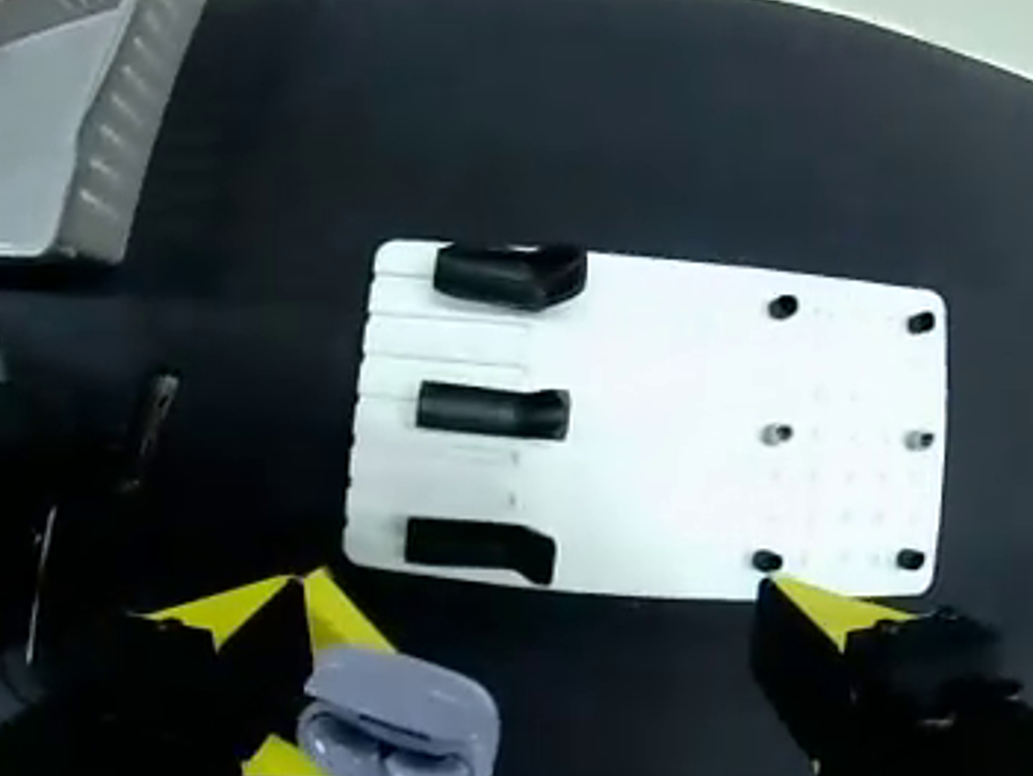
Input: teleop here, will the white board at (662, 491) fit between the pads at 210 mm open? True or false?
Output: true
